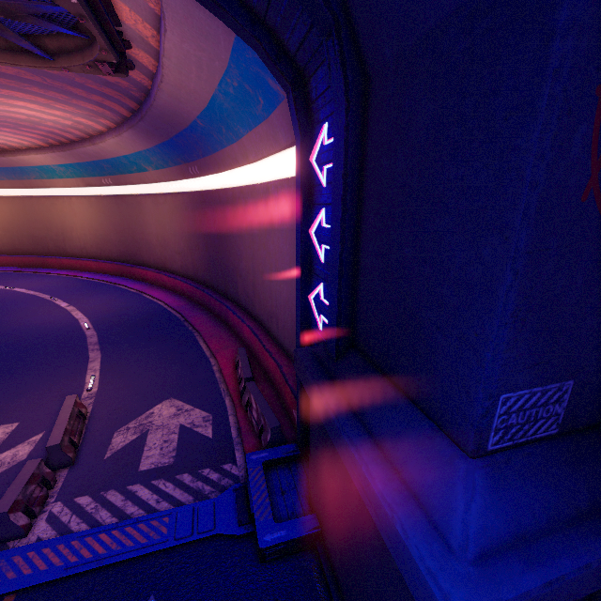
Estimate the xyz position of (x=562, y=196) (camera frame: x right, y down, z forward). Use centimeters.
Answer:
(189, -75, 216)

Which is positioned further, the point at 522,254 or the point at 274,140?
the point at 274,140

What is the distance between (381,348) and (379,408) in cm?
78

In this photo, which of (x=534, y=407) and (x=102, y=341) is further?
(x=102, y=341)

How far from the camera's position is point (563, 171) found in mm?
2094

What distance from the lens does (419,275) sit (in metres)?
3.28

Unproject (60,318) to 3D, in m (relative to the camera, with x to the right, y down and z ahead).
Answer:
(-15.28, 1.17, 19.14)

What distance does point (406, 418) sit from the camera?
11.6 feet

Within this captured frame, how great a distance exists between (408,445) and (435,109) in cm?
345

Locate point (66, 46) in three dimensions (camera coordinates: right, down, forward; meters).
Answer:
(-6.90, -7.48, 8.85)

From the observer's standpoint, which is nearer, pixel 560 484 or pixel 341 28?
pixel 560 484

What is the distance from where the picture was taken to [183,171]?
19.0 meters

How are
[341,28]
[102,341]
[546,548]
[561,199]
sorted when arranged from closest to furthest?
1. [561,199]
2. [546,548]
3. [341,28]
4. [102,341]

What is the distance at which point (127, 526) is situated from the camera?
265 inches

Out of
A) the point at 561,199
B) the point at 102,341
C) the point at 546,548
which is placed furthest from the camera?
the point at 102,341

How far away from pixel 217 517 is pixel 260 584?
66.4 inches

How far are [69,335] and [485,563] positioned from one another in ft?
66.3

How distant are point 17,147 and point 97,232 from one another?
8.73 meters

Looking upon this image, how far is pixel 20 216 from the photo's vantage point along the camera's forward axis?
3278cm

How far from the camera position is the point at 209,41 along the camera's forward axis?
23.3 feet

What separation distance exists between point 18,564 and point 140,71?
1490 cm

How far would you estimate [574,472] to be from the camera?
2.95 m

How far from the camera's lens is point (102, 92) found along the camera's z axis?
46.2ft
